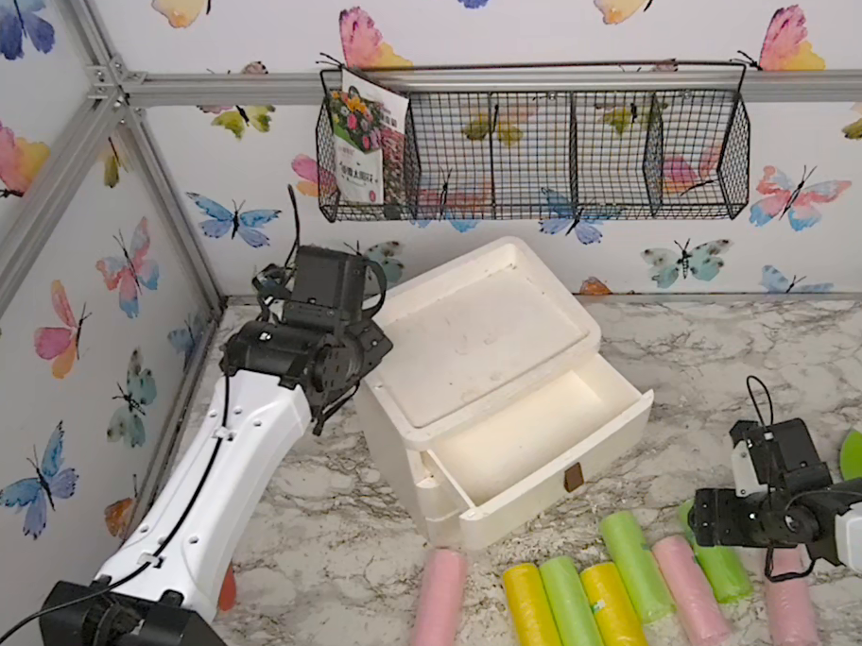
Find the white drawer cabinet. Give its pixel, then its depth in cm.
(493, 382), 81.2 cm
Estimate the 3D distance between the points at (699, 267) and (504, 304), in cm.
48.0
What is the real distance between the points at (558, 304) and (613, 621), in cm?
38.9
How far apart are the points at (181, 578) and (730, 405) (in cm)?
84.8
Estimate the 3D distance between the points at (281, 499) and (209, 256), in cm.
45.7
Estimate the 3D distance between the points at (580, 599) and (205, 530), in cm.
52.2
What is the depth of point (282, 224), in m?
1.15
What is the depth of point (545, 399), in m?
0.89
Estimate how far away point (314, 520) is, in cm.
97.2
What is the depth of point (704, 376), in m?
1.13
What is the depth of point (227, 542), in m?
0.48
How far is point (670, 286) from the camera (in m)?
1.26
